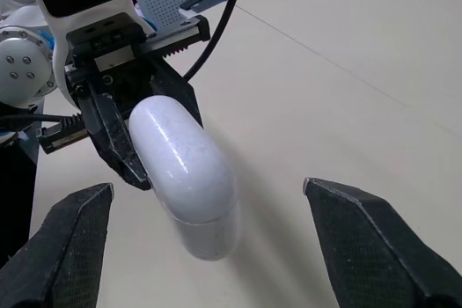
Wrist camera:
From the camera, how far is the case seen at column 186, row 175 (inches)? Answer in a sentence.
The distance between the lens and the case seen at column 186, row 175 is 3.5 inches.
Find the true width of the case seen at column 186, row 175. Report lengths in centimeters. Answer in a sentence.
A gripper closing on the case seen at column 186, row 175 needs an opening of about 2.2 centimeters.
